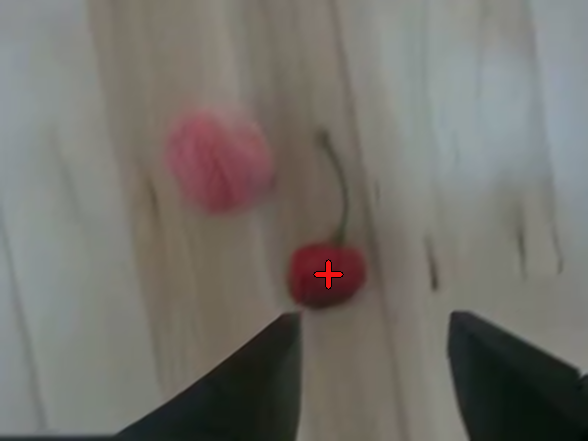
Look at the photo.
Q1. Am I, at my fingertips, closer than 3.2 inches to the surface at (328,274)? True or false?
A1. true

